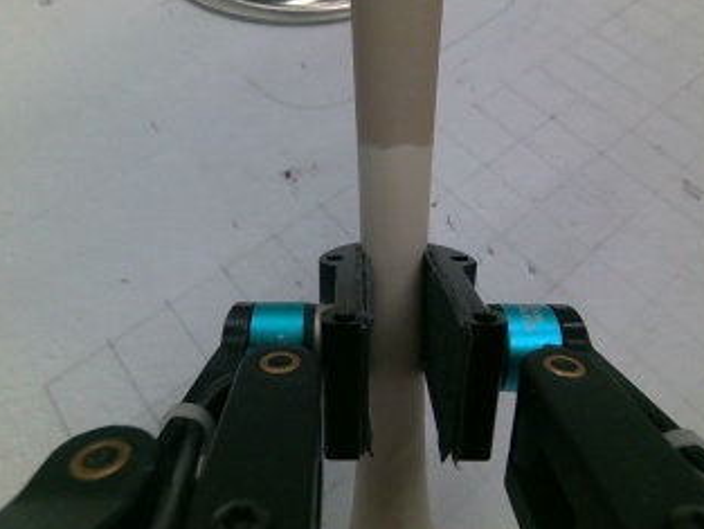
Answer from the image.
camera range gap the surface at (86,424) over the pale stick @ (392,205):
44 mm
the surface at (392,192) depth estimate:
88 mm
the surface at (345,482) depth:
113 mm
the surface at (21,320) observed depth:
146 mm
